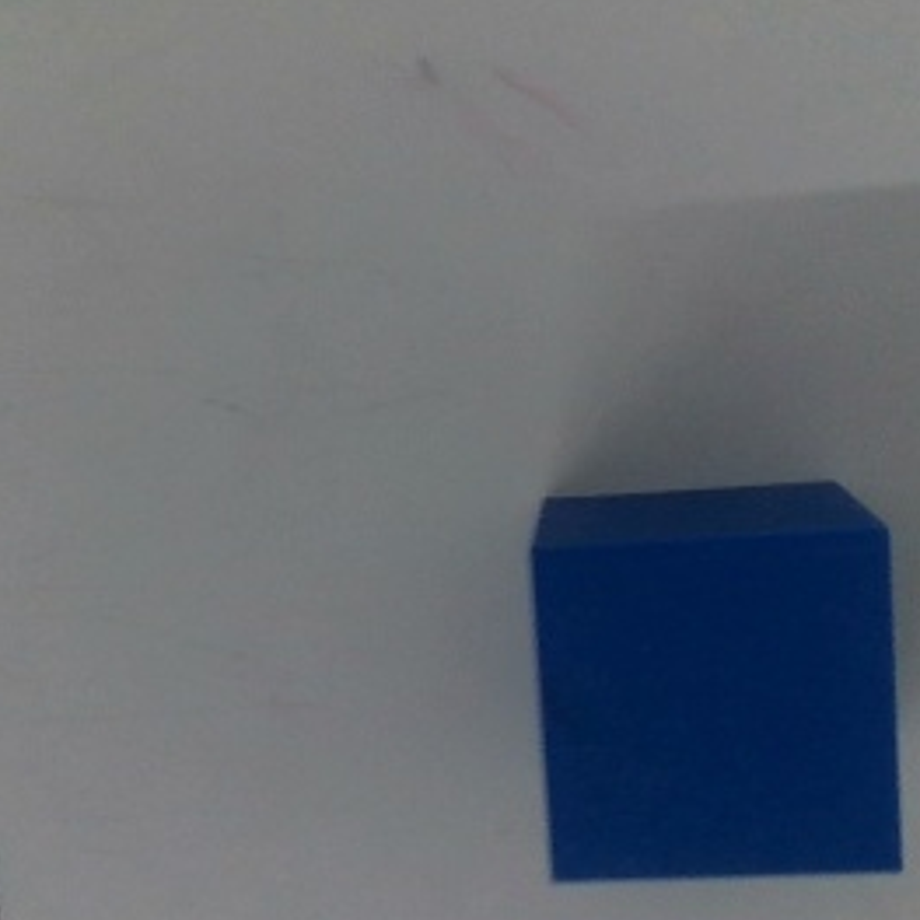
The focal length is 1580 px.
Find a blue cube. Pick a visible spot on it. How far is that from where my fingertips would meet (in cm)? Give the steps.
Where the fingertips would meet: pixel (475, 916), depth ~ 11.9 cm
Blue cube: pixel (711, 589), depth ~ 21.6 cm
Ahead = object depth - fingertip depth = 21.6 - 11.9 = 9.7 cm
Right of the fingertips ~ 3.8 cm
Down from the fingertips ~ -1.9 cm
Distance = sqrt(ahead**2 + right**2 + down**2) = sqrt(9.7**2 + 3.8**2 + (-1.9)**2) = 10.6 cm
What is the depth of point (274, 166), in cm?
26.8
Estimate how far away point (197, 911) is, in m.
0.280
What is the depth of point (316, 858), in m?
0.277
